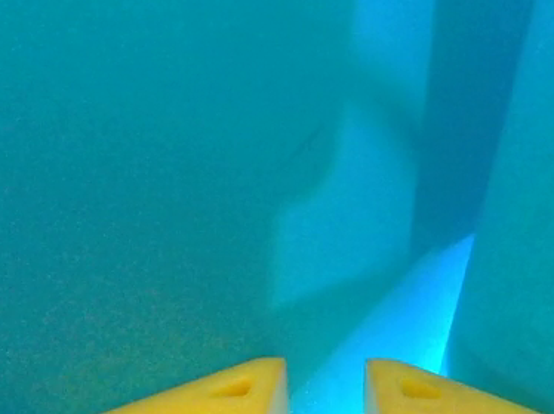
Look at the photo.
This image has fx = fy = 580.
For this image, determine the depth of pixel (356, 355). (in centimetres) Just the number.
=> 10.1
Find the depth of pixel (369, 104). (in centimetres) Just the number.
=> 8.2
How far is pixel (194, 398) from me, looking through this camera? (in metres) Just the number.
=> 0.076
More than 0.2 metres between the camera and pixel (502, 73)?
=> No
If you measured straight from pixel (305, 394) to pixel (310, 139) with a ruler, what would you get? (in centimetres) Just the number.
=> 4.4
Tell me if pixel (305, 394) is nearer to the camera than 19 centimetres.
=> Yes
